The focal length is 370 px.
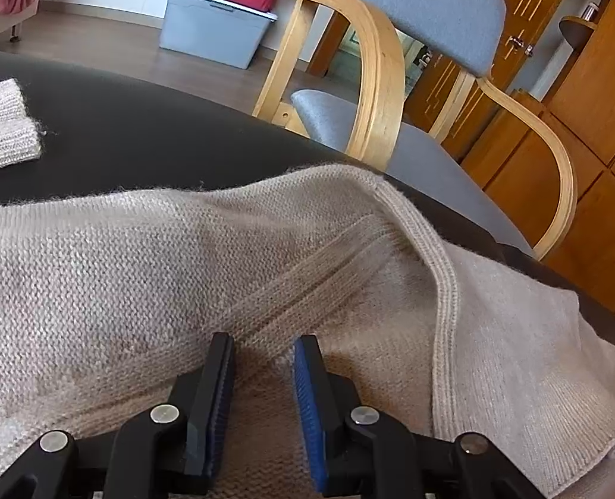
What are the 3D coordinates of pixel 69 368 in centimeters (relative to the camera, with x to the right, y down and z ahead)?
(-6.7, 3.5, 8.6)

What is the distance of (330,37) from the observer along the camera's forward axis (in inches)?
85.75

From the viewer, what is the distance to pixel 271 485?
89 millimetres

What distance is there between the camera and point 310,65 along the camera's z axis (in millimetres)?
2316

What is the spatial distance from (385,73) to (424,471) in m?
0.319

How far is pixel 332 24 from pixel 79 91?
237.3 cm

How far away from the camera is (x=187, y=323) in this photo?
112mm

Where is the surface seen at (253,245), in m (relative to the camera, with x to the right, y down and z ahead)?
(-0.020, -0.002, 0.138)

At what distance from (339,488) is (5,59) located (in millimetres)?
356

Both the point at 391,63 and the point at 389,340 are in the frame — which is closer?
the point at 389,340

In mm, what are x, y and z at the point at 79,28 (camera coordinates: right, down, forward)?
(-1284, -1321, 1557)

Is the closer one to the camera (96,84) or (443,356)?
(443,356)

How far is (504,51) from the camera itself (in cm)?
171.9

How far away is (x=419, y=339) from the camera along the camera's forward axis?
15.0cm

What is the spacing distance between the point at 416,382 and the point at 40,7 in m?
2.855

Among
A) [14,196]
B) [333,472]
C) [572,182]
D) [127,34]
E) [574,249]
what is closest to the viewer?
[333,472]

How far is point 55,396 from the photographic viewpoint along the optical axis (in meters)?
0.080

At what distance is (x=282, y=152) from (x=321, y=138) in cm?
32.9

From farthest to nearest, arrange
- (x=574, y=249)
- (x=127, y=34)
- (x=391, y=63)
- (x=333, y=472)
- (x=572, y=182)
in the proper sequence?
(x=127, y=34) > (x=574, y=249) > (x=572, y=182) > (x=391, y=63) > (x=333, y=472)

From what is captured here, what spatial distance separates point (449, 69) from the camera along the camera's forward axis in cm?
232.1

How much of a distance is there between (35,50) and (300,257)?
1932mm

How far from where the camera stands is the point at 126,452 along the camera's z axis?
5.7 centimetres

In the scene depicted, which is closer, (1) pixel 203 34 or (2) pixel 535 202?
(2) pixel 535 202
